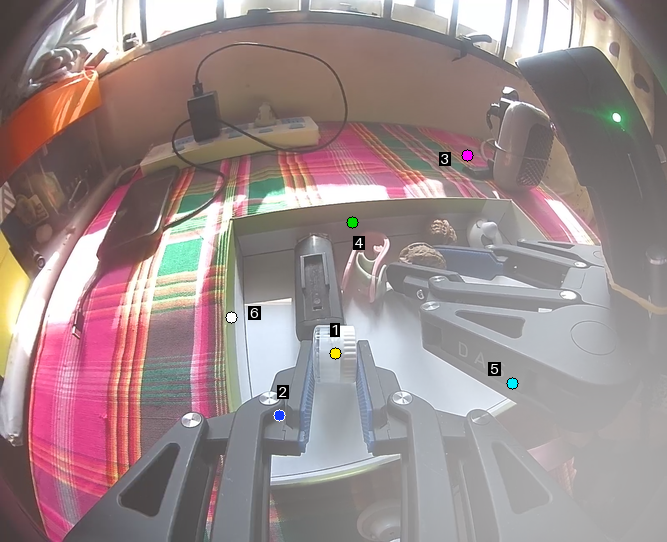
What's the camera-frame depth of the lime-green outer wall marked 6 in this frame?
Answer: 116 mm
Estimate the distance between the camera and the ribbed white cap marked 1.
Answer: 106 mm
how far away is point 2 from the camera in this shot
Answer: 75 mm
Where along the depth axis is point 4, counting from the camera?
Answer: 174 mm
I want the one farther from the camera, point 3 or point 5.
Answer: point 3
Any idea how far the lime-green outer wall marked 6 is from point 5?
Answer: 117 mm
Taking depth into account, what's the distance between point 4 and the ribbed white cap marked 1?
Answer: 99 mm
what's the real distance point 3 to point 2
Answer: 458 mm
